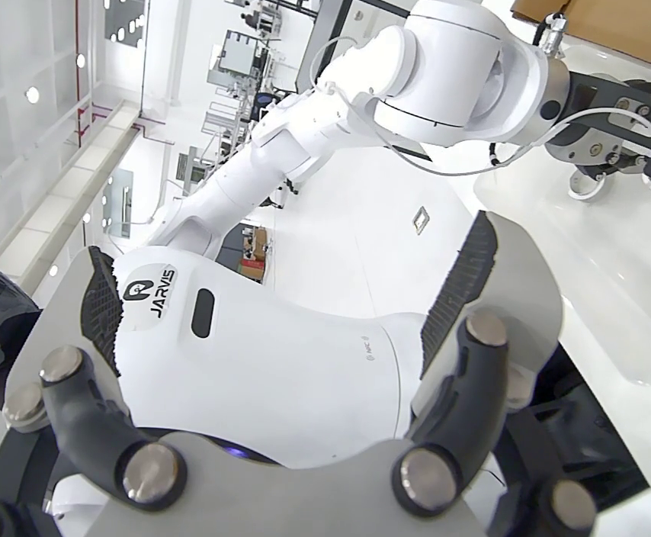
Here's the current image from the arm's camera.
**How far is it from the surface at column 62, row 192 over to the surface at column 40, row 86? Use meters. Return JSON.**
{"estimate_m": 1.42}

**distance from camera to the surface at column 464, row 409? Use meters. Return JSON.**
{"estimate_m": 0.07}

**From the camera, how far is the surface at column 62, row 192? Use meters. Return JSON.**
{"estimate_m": 4.71}

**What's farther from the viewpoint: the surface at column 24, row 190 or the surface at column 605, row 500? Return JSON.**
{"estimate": "surface at column 24, row 190"}

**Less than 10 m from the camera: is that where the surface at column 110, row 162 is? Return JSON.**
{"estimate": true}

